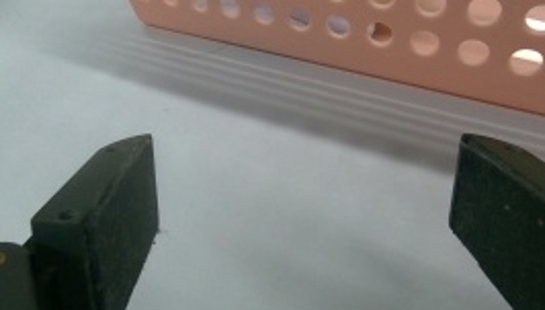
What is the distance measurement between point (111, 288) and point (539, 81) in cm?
13.1

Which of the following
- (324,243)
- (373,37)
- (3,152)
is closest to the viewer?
(324,243)

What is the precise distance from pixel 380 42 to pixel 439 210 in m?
0.060

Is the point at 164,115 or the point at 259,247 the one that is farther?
the point at 164,115

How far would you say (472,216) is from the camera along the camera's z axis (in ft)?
0.290

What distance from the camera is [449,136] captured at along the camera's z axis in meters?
0.147

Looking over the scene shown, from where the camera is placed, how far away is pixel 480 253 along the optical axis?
0.086 meters

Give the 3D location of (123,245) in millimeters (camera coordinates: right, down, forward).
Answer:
(-26, 16, 77)

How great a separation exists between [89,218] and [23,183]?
116 millimetres

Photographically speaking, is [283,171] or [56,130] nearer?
[283,171]

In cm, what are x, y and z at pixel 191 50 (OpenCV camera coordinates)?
(-3.5, -4.6, 19.3)

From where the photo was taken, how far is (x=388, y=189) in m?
0.138

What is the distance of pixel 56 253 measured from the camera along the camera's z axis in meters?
0.065

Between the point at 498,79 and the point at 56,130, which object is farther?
the point at 56,130

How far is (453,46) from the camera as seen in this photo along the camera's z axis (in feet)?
0.452

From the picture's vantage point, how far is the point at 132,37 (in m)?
0.206

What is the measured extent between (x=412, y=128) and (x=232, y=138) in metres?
0.063

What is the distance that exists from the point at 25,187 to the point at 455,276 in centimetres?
14.6

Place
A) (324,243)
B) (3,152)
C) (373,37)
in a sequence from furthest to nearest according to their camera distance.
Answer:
(3,152) → (373,37) → (324,243)

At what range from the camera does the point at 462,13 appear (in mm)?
127

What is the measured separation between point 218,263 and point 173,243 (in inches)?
0.66

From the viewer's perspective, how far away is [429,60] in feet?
0.483

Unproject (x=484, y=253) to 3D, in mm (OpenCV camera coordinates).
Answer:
(40, 19, 85)
